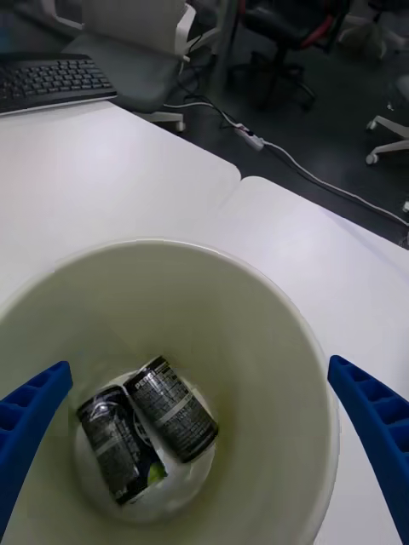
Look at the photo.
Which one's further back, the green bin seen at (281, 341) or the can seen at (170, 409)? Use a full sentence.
Looking at the green bin seen at (281, 341) and the can seen at (170, 409), the one further back is the can.
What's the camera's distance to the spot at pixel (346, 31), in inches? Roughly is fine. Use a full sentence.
Looking through the camera, the spot at pixel (346, 31) is about 122 in away.
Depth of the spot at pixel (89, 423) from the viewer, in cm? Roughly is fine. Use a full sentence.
The range from the camera to the spot at pixel (89, 423) is 30 cm.
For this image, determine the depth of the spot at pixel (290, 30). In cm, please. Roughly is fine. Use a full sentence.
The spot at pixel (290, 30) lies at roughly 187 cm from the camera.
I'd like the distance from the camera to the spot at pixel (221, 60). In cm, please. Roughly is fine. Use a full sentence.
The spot at pixel (221, 60) is at a depth of 262 cm.
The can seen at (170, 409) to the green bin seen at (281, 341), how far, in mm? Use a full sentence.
A straight line from the can seen at (170, 409) to the green bin seen at (281, 341) would be 137 mm long.
